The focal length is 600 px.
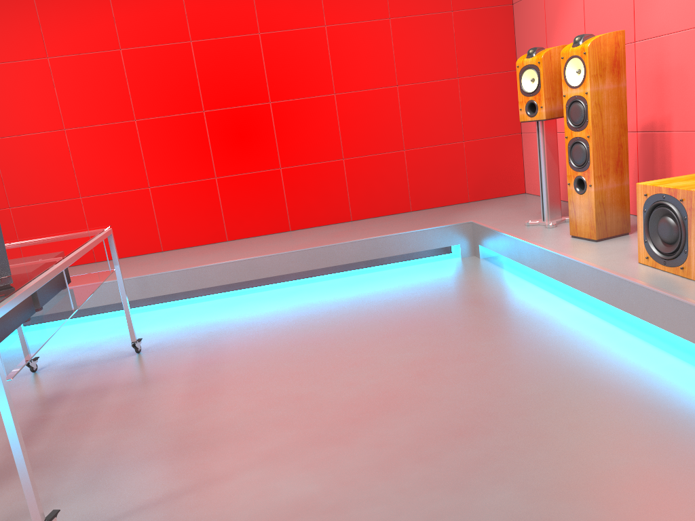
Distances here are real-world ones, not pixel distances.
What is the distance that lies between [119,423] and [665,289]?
2190 mm

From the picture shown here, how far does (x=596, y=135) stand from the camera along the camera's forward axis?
3037 mm

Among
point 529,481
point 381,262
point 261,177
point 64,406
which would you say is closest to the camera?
point 529,481

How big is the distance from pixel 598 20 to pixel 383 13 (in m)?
1.59

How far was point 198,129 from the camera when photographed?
14.8ft

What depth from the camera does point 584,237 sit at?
10.6 feet

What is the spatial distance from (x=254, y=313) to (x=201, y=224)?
1341 mm

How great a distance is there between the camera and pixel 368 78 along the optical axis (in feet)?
15.3

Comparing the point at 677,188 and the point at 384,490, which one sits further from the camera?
the point at 677,188

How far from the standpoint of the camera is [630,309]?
98.6 inches

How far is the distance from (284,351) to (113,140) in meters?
2.46

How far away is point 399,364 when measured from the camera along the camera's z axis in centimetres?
258

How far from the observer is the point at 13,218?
4420 millimetres

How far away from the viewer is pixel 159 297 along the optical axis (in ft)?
13.5

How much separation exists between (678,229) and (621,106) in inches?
36.0

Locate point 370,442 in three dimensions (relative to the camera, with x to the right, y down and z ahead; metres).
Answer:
(0.08, 0.60, 1.99)

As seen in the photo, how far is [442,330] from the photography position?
2.90 m

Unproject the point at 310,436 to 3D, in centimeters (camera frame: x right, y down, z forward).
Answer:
(-13, 61, 208)

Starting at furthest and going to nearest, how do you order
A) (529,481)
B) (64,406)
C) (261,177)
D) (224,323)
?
(261,177), (224,323), (64,406), (529,481)

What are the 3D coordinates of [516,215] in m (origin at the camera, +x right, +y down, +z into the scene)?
(1.17, -0.31, 4.17)

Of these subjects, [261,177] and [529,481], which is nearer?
[529,481]

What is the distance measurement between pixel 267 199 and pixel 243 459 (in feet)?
9.70

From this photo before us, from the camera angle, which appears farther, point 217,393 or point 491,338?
point 491,338
